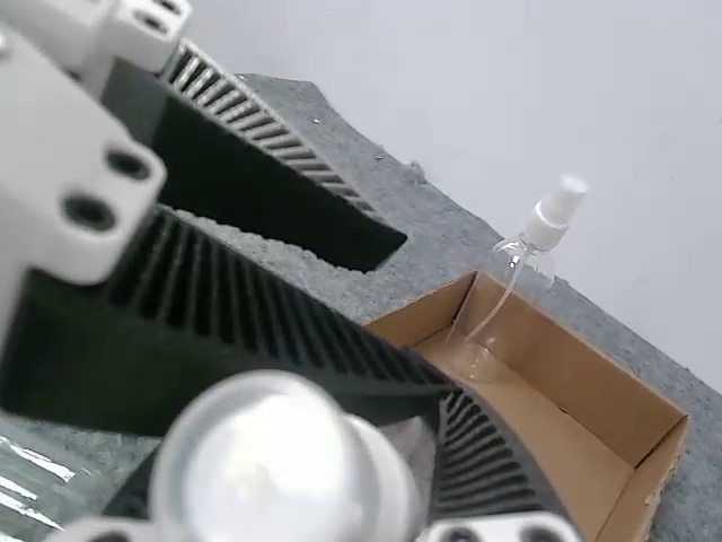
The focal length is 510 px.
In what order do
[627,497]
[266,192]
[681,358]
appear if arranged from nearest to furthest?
[266,192] → [627,497] → [681,358]

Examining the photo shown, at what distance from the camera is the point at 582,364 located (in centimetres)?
34.5

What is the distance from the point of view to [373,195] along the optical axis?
1.829 ft

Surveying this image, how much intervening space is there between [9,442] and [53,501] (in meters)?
0.039

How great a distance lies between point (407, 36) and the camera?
0.600 metres

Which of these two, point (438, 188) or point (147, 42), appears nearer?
point (147, 42)

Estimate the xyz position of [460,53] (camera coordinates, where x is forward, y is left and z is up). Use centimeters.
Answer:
(55.4, -9.7, 23.7)

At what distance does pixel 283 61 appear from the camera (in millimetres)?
774

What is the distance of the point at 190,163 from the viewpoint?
4.20 inches

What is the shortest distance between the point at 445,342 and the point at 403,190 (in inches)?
10.15

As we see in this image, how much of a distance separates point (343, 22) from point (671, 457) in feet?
2.009

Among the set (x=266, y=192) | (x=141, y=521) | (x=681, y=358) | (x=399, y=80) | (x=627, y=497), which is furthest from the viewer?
(x=399, y=80)

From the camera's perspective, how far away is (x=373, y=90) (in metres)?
0.658

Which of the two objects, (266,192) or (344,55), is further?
(344,55)

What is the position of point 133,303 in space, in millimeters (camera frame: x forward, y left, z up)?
(61, 28, -4)

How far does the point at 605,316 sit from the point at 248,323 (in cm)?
48.1

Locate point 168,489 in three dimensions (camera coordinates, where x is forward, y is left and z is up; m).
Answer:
(0.071, 0.028, -0.030)

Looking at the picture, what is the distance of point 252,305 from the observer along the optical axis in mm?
76

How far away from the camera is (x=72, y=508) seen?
210mm

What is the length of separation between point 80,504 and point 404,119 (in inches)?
20.94

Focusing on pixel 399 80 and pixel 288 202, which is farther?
pixel 399 80

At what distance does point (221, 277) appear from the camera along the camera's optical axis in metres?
0.077

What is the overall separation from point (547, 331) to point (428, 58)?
0.377 m
